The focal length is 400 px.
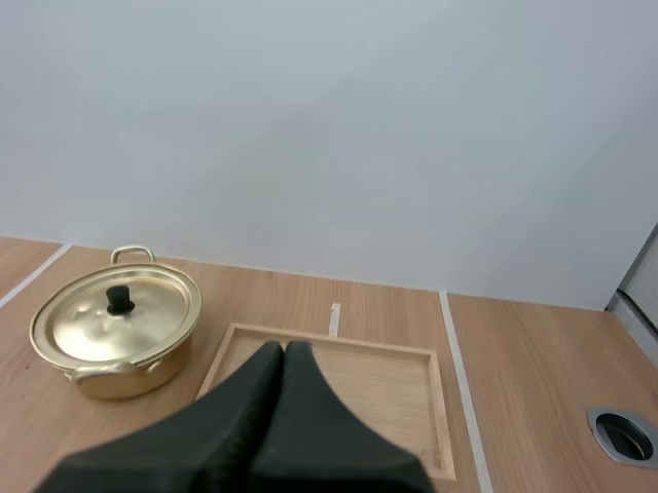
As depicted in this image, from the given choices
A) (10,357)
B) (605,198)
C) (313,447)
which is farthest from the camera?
(605,198)

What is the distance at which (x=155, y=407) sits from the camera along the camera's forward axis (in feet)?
1.382

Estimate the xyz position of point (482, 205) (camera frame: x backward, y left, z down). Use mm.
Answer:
(-542, -206, -61)

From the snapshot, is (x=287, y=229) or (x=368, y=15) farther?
(x=287, y=229)

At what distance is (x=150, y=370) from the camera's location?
395 millimetres

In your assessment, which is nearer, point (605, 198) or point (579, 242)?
point (605, 198)

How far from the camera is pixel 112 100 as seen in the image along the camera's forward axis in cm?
50.8

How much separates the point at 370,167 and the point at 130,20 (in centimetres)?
33.1

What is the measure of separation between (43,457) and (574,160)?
2.173 feet

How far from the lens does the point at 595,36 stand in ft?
1.384

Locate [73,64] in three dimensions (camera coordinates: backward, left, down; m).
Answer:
(-0.486, 0.318, -0.230)

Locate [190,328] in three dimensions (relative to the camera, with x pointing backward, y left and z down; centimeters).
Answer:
(-42.3, 15.0, 8.3)

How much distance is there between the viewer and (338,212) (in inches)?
22.39

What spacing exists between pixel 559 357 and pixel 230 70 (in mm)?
560

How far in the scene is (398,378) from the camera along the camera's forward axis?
46.8 cm

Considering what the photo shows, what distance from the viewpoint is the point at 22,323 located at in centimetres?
50.3

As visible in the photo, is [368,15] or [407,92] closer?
[368,15]

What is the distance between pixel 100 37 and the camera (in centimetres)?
46.6

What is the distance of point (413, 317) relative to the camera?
1.877ft

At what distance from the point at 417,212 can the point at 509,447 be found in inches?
11.98

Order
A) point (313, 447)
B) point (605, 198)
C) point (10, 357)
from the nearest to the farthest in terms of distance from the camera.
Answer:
point (313, 447) → point (10, 357) → point (605, 198)

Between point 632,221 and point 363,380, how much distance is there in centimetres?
42.4

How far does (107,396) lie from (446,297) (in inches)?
18.38
